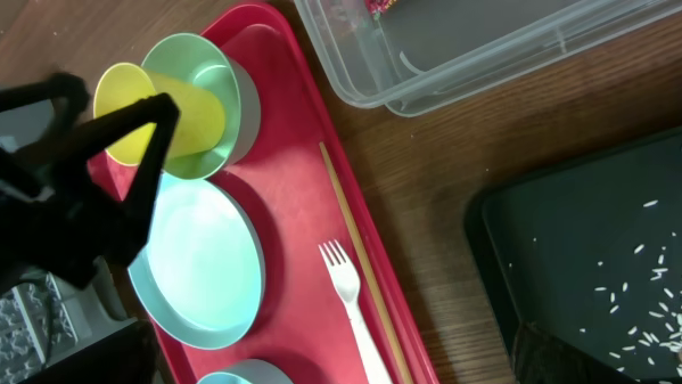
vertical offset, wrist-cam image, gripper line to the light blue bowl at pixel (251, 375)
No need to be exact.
217 millimetres down relative to the gripper axis.
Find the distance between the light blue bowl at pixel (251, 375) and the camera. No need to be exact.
343 millimetres, roughly.
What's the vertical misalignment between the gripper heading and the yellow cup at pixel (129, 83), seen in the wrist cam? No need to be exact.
Target offset 38 millimetres up.
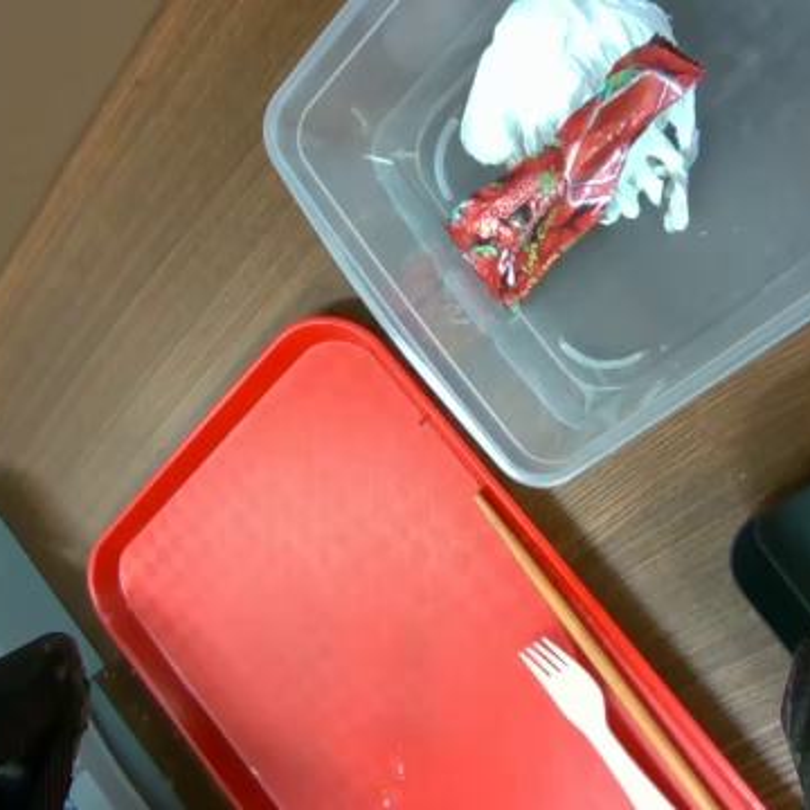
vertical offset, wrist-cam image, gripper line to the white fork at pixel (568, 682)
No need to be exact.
220 millimetres down relative to the gripper axis.
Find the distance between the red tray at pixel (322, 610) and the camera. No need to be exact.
441 millimetres, roughly.
